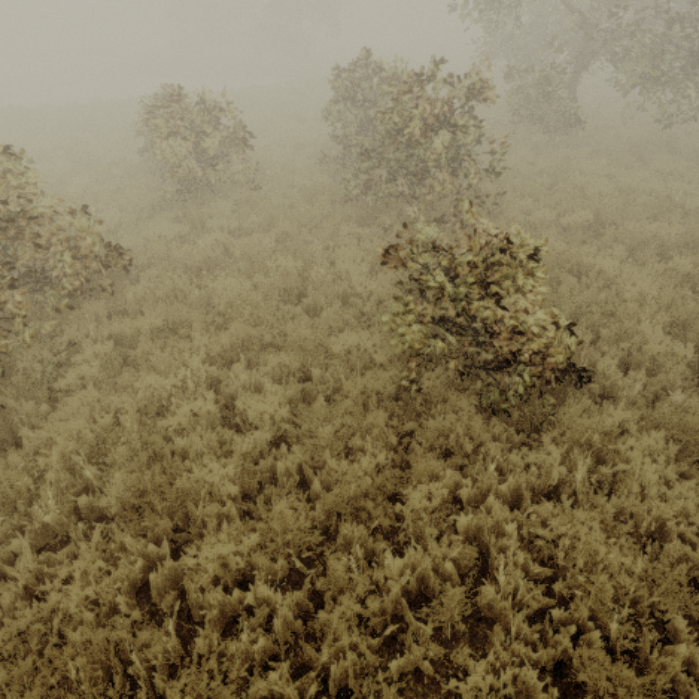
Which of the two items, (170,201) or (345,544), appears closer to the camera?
(345,544)

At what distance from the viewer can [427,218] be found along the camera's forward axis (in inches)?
374

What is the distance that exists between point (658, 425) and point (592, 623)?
97.2 inches

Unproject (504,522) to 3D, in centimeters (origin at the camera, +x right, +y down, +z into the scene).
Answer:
(127, 140, 407)

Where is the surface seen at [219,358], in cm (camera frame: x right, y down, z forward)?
(-164, 9, 604)

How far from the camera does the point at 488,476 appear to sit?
4.52m

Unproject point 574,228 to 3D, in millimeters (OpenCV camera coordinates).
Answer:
(4349, -2366, 9098)

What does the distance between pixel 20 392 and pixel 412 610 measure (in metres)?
4.81

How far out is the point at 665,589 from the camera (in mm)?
3745

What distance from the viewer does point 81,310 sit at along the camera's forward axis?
6.88 m

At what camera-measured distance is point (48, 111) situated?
2175 centimetres

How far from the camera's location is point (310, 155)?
14658 millimetres

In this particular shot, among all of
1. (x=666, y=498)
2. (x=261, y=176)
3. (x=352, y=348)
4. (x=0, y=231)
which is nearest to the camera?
(x=666, y=498)

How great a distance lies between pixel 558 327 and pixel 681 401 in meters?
1.79

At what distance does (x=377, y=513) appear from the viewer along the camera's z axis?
428 centimetres

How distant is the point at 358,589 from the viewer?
358cm

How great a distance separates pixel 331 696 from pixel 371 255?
6.15 meters

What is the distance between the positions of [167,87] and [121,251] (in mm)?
7281

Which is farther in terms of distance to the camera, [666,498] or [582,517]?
[666,498]

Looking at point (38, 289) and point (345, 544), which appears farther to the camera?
point (38, 289)

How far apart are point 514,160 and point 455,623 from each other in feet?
38.2

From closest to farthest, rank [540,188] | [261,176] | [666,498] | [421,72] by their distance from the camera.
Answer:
[666,498]
[421,72]
[540,188]
[261,176]

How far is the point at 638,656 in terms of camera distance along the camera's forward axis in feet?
12.0
